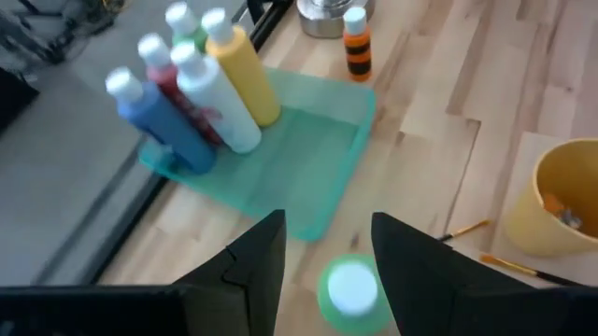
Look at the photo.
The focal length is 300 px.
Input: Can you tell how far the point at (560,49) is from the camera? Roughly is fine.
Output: 0.38 m
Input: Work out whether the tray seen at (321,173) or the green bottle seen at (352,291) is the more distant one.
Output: the tray
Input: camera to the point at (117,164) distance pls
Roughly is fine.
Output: 1.65 m
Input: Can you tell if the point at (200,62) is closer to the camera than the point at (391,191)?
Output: yes
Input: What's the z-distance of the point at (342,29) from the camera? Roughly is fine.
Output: 0.48 m
